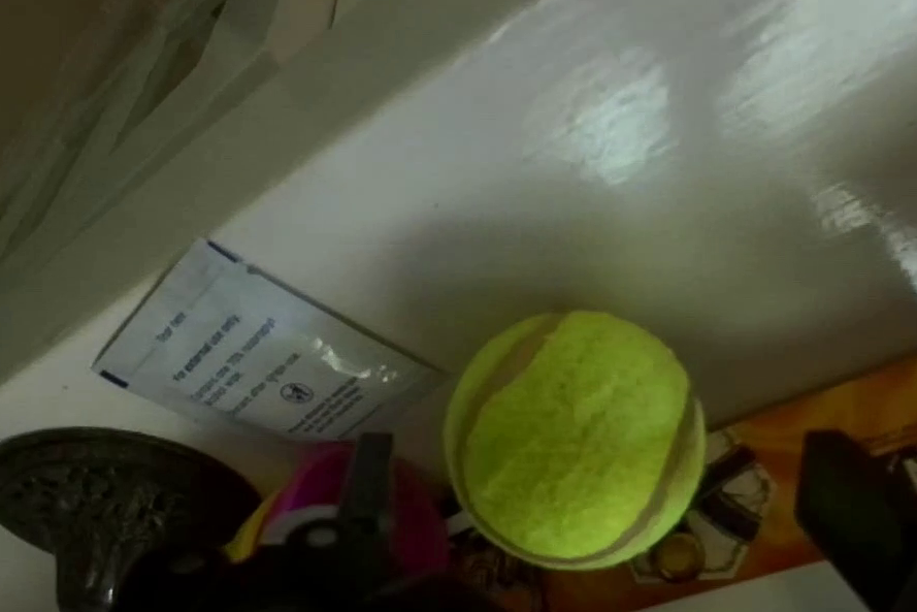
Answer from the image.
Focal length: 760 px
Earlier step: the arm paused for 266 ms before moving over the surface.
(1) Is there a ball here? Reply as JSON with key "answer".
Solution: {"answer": "yes"}
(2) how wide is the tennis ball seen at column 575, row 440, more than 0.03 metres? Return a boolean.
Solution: true
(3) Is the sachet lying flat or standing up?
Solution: Lying flat
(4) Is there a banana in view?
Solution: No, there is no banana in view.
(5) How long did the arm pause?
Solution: The arm paused for 266 ms.
